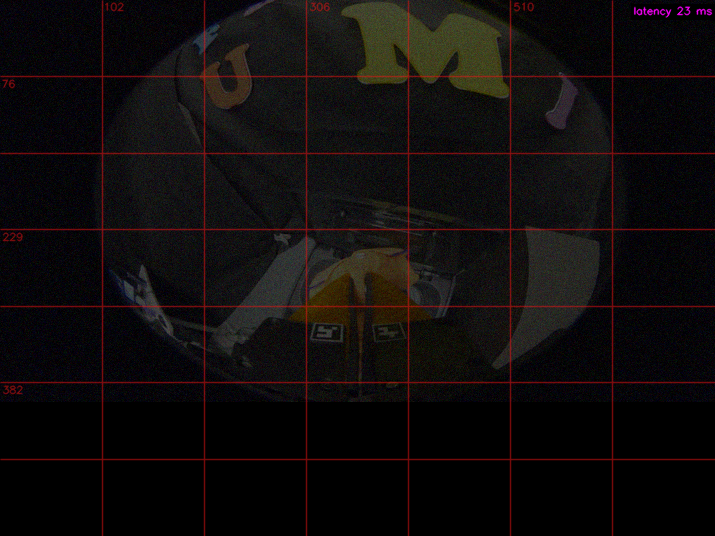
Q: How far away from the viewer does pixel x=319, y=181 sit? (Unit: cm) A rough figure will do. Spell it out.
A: seventy-seven centimetres
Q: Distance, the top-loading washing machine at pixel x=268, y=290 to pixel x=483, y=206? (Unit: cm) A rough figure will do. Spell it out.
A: one hundred fifty-five centimetres
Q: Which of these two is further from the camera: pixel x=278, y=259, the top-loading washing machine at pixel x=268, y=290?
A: pixel x=278, y=259
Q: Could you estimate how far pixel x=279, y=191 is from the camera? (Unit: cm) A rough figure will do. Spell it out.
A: ninety-four centimetres
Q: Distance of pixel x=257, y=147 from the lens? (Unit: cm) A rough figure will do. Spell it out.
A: sixty-five centimetres
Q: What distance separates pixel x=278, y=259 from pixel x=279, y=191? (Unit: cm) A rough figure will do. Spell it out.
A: seventy-six centimetres
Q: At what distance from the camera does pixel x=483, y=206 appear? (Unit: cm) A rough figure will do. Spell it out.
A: sixty-three centimetres
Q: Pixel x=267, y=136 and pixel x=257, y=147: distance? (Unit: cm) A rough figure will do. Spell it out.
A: eleven centimetres
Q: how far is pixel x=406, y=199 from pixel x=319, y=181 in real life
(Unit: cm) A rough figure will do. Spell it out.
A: thirty-eight centimetres
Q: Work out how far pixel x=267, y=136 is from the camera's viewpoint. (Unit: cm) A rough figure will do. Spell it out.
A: fifty-nine centimetres
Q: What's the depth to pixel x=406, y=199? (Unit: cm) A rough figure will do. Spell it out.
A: seventy-four centimetres
